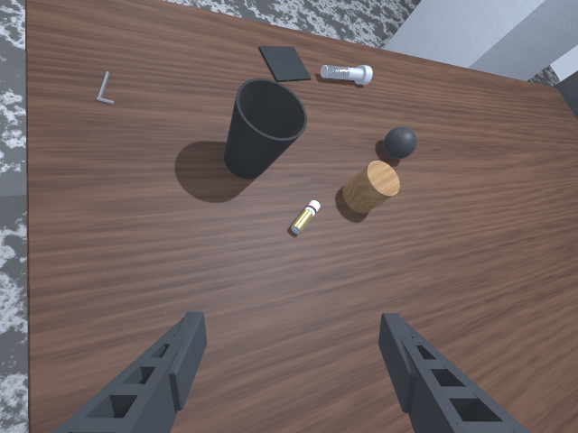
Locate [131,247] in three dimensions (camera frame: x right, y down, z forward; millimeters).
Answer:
(-151, 30, 294)

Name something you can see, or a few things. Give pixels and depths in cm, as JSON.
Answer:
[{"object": "cup", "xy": [268, 117], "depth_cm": 35.6}, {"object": "hex key", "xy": [102, 90], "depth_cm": 34.0}, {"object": "battery", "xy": [305, 216], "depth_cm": 37.4}, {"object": "ball", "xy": [400, 142], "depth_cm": 46.8}, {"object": "cylinder", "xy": [371, 187], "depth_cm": 38.4}, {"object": "tile", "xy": [284, 63], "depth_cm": 48.3}]

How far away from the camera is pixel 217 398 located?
27.5 cm

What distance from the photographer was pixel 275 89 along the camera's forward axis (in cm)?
32.6

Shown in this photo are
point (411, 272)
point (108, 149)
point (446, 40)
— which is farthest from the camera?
point (446, 40)

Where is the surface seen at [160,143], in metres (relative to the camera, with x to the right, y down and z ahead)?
(-0.146, -0.082, 0.348)

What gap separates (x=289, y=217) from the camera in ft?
1.250

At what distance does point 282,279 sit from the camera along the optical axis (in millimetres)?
345

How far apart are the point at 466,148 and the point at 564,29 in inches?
51.50

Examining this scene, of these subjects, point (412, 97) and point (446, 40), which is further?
point (446, 40)

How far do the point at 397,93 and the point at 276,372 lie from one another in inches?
21.12

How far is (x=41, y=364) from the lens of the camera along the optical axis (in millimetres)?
236

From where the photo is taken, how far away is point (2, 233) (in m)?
0.884

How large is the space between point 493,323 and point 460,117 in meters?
0.427

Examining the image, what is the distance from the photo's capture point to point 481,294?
1.549 ft

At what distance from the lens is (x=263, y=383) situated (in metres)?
0.296

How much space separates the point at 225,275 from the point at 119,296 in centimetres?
9.7

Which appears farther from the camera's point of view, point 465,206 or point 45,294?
point 465,206
